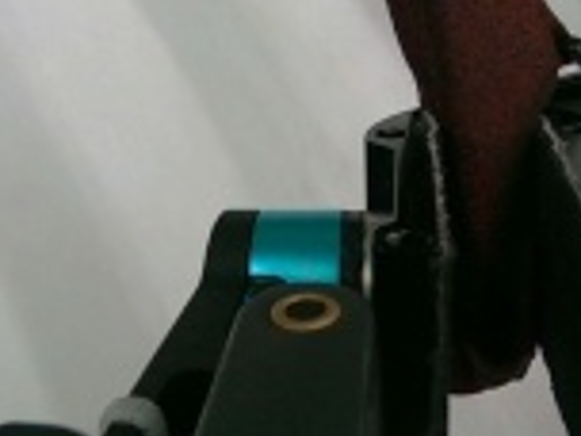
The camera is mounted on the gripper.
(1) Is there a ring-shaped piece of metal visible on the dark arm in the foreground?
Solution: Yes, there is a brass-coloured ring around a hole near the end of the dark arm.
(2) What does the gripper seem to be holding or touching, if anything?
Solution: Unclear; possibly the dark reddish-brown piece
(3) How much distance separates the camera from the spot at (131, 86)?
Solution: The camera sees the spot at (131, 86) at a depth of 19.8 centimetres.
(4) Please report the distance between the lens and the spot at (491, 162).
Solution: From where the picture was taken, the spot at (491, 162) is about 9.2 centimetres away.
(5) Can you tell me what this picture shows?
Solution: It is a blurry close-up of black mechanical parts with a shiny teal section and a brass-coloured ring, beside a dark reddish-brown piece, against a pale background.
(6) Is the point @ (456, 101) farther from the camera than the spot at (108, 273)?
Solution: No
